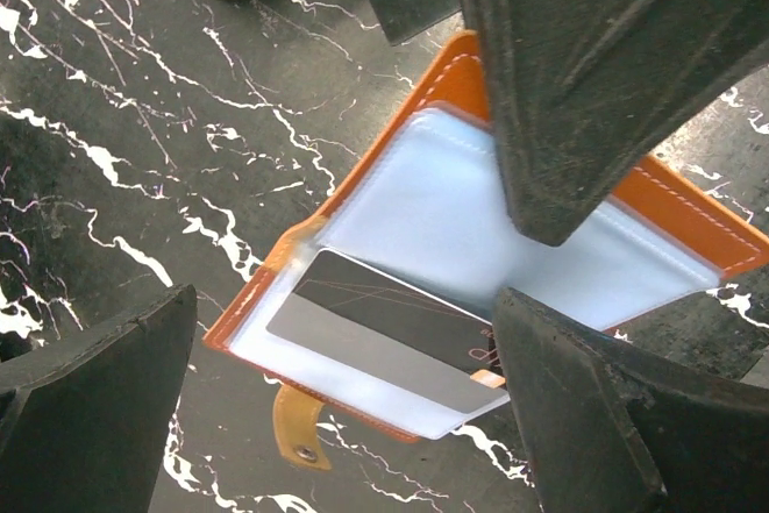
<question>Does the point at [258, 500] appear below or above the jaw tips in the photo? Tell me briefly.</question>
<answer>The point at [258, 500] appears below the jaw tips in the photo.</answer>
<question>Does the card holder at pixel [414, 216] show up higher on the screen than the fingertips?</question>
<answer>Yes.</answer>
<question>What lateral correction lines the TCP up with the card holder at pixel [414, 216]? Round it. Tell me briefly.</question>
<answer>I'd say 2 cm to the right.</answer>
